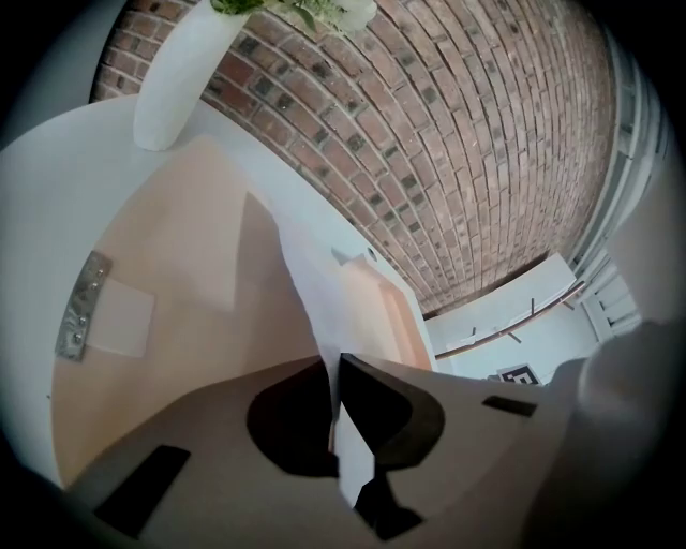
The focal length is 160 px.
farther item, the surface at 325,144 vs the surface at 198,361 - The surface at 325,144.
range to the surface at 377,152 - 379 millimetres.
the surface at 219,153 range from camera - 199 millimetres.
camera-to-surface at 398,390 distance - 59 millimetres.
straight-line distance the surface at 432,209 to the surface at 325,144 - 426 millimetres.
extra camera distance the surface at 432,209 compared to the surface at 254,143 - 220 millimetres.
